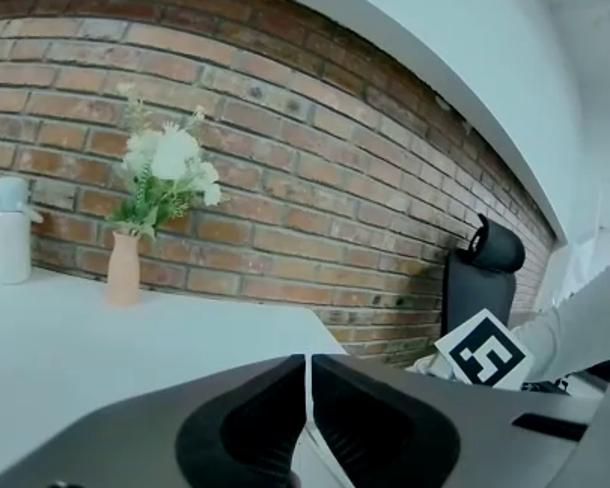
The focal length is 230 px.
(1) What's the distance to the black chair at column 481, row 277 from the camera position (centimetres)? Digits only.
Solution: 64.1
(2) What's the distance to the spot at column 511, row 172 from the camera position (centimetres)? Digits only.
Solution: 84.0
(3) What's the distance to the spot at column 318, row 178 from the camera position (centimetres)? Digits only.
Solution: 50.2
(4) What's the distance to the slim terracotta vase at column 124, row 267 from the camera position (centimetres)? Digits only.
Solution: 32.2
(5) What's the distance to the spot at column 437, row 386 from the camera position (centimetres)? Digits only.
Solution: 6.0
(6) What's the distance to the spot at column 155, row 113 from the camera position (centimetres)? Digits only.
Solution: 34.9
